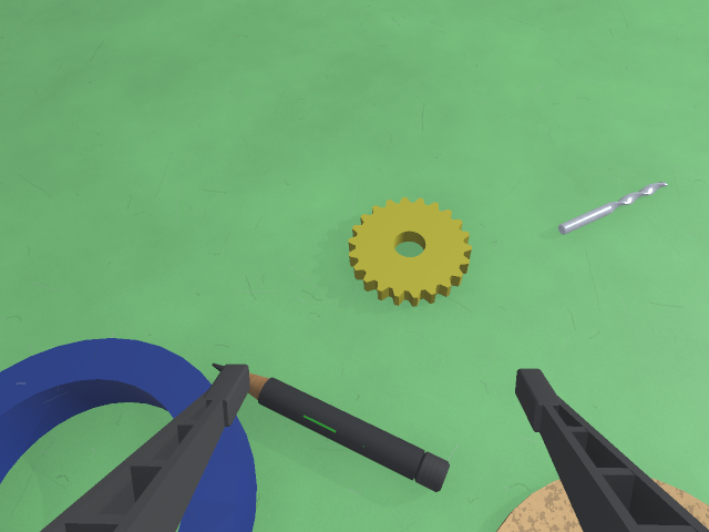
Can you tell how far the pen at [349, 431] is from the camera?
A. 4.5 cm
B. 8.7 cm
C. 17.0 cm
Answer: C
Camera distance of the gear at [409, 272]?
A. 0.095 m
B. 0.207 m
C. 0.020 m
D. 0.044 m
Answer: B
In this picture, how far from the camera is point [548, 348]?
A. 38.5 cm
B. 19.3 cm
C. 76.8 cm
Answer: B
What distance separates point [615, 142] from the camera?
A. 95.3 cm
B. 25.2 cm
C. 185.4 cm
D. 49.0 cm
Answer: B
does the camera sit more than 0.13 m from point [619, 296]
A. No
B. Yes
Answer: B
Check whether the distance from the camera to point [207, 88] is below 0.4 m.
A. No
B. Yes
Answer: B
